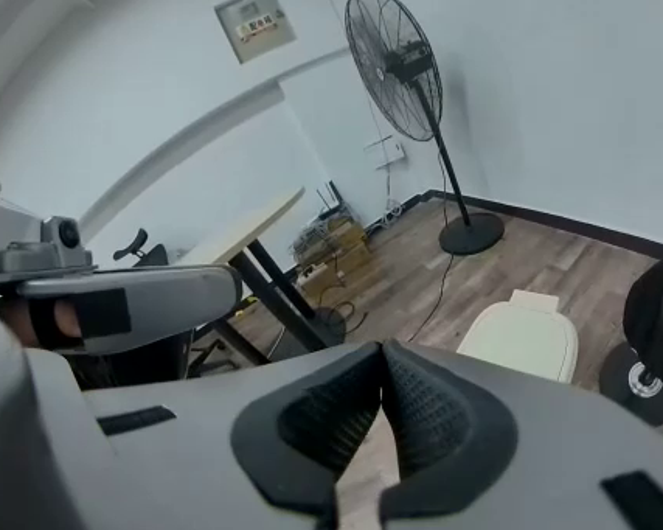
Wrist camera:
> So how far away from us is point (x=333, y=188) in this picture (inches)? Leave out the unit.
75.1
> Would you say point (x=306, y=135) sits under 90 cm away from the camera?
No.
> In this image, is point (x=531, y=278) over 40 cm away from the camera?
Yes.
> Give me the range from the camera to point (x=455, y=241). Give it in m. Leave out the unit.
1.370
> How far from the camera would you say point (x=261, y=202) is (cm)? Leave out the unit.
204.3
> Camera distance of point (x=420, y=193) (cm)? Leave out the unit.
216.0
